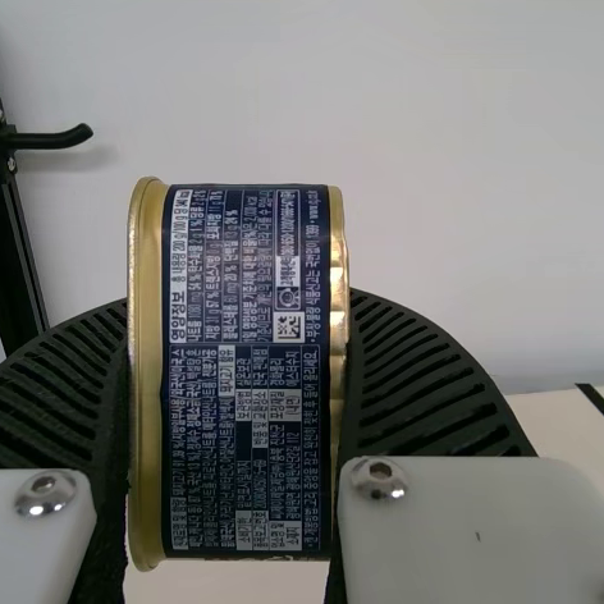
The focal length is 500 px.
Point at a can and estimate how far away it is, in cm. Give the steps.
Position in the image: (238, 277)
Opposite edges: (238, 186), (238, 558)
Span in the image = 558 − 186 = 372 px
Real span ≈ 7.9 cm
Distance = focal length × real span / span in the image = 500 × 7.9 / 372 = 10.6 cm
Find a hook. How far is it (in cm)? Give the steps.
Position in the image: (14, 140)
Opposite edges: (0, 140), (92, 134)
Span in the image = √((92 − 0)² + (140 − 134)²) = 92 px
Real span ≈ 7.8 cm
Distance = focal length × real span / span in the image = 500 × 7.8 / 92 = 42.4 cm
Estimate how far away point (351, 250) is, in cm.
59.5
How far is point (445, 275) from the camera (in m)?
0.637
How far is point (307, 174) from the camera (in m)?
0.536
